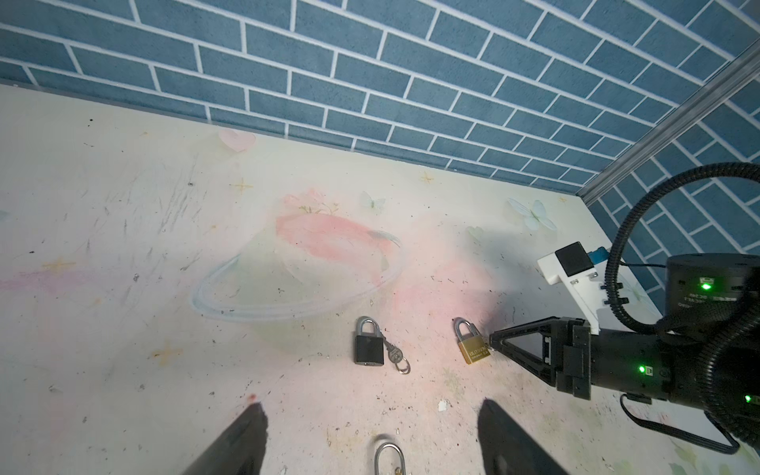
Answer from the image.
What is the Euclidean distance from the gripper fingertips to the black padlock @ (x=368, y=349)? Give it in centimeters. 20.9
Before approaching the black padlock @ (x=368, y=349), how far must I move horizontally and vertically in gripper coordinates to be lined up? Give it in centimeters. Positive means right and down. (0.2, 13.0)
